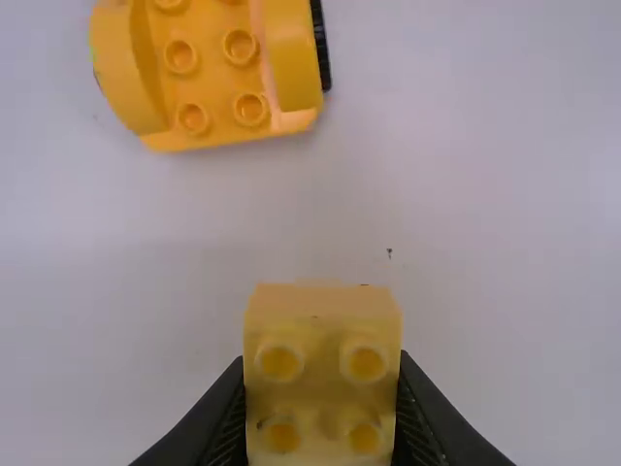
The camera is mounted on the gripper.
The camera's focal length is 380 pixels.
The camera's distance to point column 253, row 223 comes out to 13.0 cm.
The range from the camera to point column 361, row 54 is 11.8 cm.
Between point column 340, row 132 and point column 186, row 376, the one that comes first in depth is point column 340, row 132.
Seen from the camera, point column 188, row 261 lies at a depth of 13.4 cm.
Looking through the camera, point column 182, row 323 is about 13.9 cm away.
